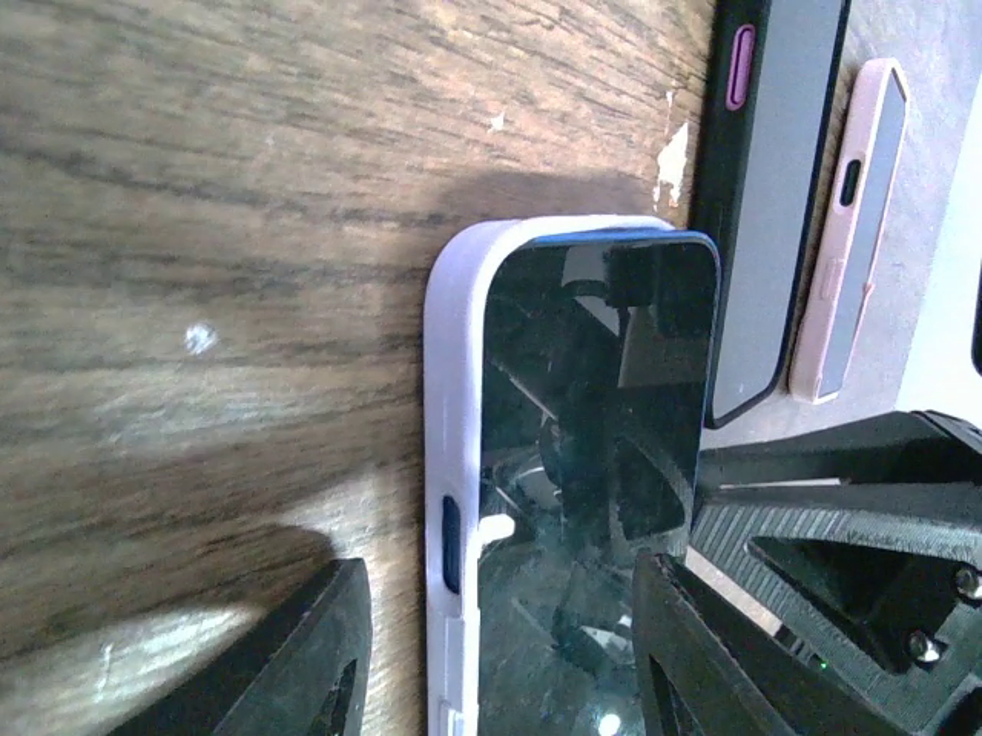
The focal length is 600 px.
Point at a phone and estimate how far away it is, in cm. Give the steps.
Pixel: (840, 292)
Opposite edges: (815, 402), (891, 60)
Size in the image = √((891 − 815)² + (402 − 60)²) = 350 px
Real size ≈ 14.7 cm
Depth = focal length × real size ÷ size in the image = 600 × 14.7 ÷ 350 = 25.2 cm
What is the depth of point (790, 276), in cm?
20.9
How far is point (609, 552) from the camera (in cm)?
12.8
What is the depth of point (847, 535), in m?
0.146
